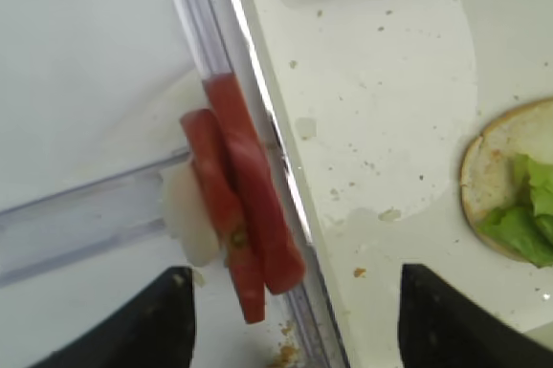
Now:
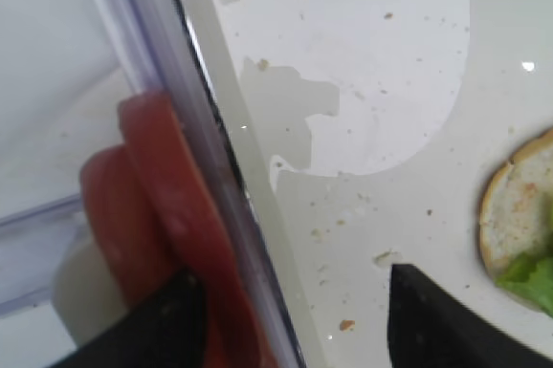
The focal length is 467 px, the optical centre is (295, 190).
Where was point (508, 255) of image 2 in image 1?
[485, 209]
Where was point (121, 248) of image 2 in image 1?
[209, 160]
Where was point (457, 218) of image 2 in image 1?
[443, 182]
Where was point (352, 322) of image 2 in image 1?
[364, 270]
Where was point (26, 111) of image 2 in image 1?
[131, 97]
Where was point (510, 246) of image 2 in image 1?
[486, 201]
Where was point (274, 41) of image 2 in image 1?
[300, 46]
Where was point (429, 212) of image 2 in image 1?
[421, 177]
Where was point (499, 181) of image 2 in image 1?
[473, 150]
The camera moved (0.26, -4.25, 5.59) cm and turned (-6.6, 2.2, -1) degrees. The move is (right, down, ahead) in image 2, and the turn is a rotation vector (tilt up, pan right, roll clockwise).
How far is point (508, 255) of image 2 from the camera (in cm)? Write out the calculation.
In image 1: (485, 209)
Lens distortion: small
Corrected for the turn = (485, 209) rotated by (6.6, -2.2, 1) degrees = (465, 158)
Shift in y = 158 − 255 = -97 px
Pixels from centre = 158 − 190 = -32 px
Depth = (focal length × move down − pixels from centre × move ahead) / shift = (467 × (-4.25) − (-32) × 5.59) / (-97) = (-1984.75 − (-178.88)) / (-97) = -1805.87 / (-97) = 18.6 cm
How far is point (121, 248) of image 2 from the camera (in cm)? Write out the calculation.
In image 1: (209, 160)
Lens distortion: small
Corrected for the turn = (209, 160) rotated by (6.6, -2.2, 1) degrees = (190, 103)
Shift in y = 103 − 248 = -145 px
Pixels from centre = 103 − 190 = -87 px
Depth = (focal length × move down − pixels from centre × move ahead) / shift = (467 × (-4.25) − (-87) × 5.59) / (-145) = (-1984.75 − (-486.33)) / (-145) = -1498.42 / (-145) = 10.3 cm
